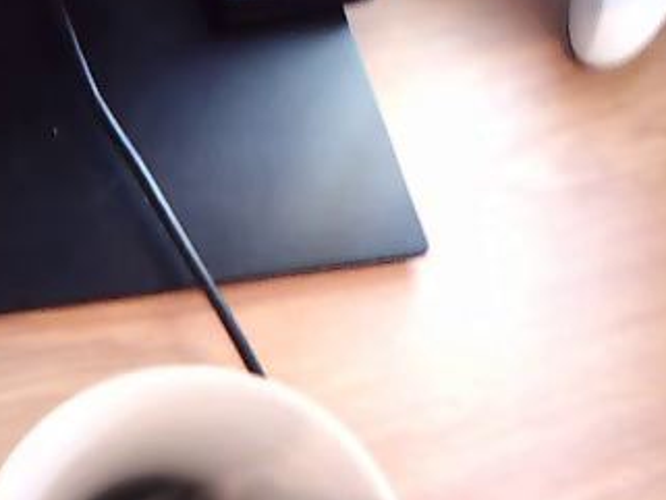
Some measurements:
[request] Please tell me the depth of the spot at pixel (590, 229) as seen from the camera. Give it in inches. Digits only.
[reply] 14.0
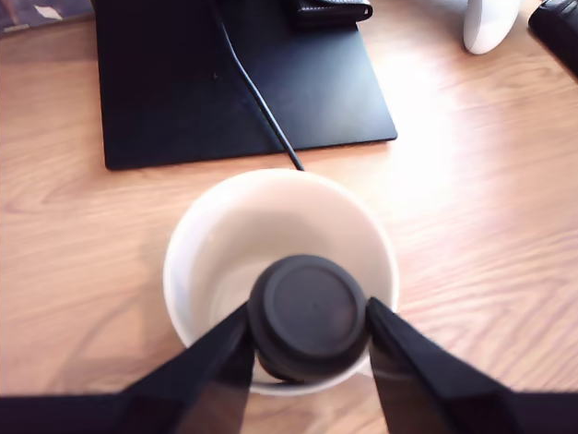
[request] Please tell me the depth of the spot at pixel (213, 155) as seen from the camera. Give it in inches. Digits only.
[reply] 10.1
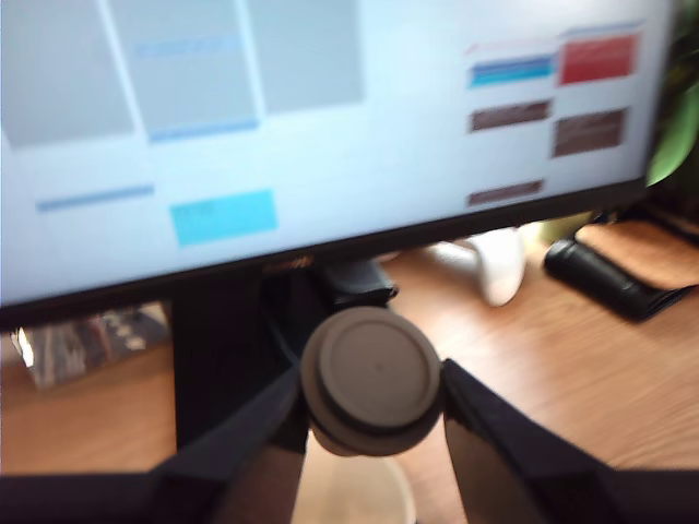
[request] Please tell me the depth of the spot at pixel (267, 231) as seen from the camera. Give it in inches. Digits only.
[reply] 12.0
